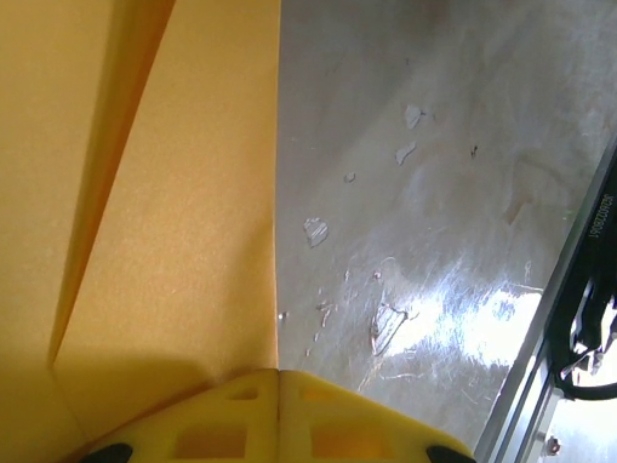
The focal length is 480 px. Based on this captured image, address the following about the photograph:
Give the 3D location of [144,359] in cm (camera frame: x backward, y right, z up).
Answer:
(-7.1, -2.5, -1.9)

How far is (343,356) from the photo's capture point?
0.119 metres

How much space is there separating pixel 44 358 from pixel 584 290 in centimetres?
29.2

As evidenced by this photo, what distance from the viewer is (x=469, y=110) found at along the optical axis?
157 mm

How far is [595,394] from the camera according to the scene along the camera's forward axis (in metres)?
0.267

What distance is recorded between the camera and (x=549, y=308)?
264mm

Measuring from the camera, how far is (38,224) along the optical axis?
0.187ft

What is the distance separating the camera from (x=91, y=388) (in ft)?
0.212

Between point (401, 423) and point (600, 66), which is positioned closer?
point (401, 423)

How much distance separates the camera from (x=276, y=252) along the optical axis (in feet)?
0.315

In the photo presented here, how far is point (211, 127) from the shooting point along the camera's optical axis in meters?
0.075

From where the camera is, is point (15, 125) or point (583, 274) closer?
point (15, 125)

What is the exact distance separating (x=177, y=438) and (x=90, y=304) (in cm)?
2.3

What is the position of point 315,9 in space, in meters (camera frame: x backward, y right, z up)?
(-0.096, 0.001, 0.045)

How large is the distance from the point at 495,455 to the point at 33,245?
22.7cm

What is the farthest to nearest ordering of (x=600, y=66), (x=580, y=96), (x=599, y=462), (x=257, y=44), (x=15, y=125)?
(x=599, y=462), (x=600, y=66), (x=580, y=96), (x=257, y=44), (x=15, y=125)
